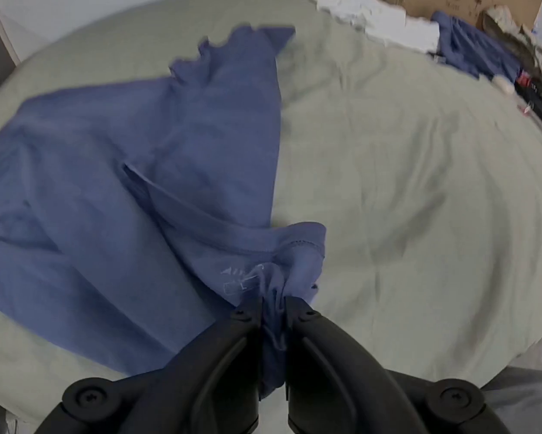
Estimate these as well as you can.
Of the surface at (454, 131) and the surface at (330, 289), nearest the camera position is the surface at (330, 289).
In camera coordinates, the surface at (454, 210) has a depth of 18 centimetres.
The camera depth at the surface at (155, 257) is 16 centimetres.
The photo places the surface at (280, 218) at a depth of 18 centimetres.
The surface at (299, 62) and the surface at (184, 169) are 22 centimetres apart.
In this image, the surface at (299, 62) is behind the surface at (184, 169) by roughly 9 centimetres.
